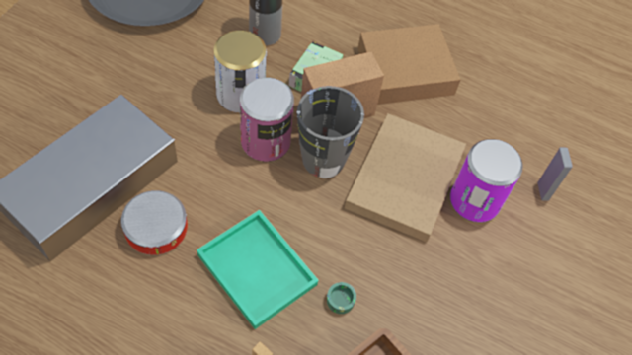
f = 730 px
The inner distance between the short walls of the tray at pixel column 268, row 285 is 12.2 cm.
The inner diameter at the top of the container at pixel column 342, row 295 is 3.0 cm.
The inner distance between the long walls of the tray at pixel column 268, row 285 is 9.3 cm.
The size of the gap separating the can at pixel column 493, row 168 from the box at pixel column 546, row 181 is 6.3 cm.
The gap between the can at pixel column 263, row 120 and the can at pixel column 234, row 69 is 2.2 cm.
